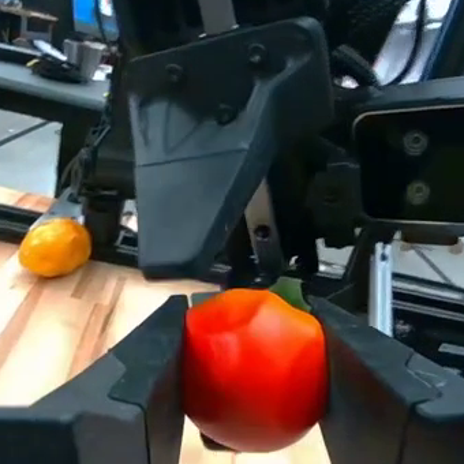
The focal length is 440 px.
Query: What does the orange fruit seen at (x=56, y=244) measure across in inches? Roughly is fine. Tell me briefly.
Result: Looks like 3 inches.
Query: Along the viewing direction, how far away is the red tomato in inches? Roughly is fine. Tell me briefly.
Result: Approximately 3 inches.
